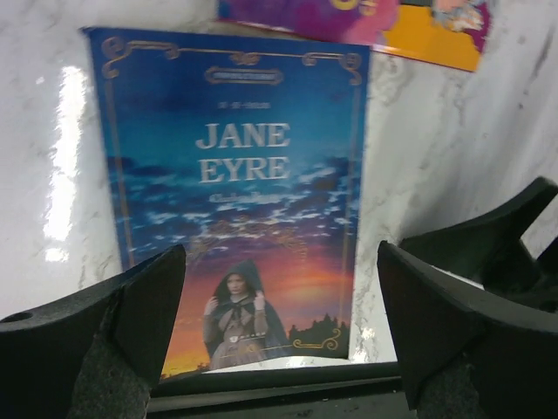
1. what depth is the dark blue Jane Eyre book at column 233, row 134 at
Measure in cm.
about 18.7 cm
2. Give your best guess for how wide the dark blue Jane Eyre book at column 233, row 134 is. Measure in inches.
about 5.7 in
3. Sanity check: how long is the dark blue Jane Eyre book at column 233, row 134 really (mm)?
about 206 mm
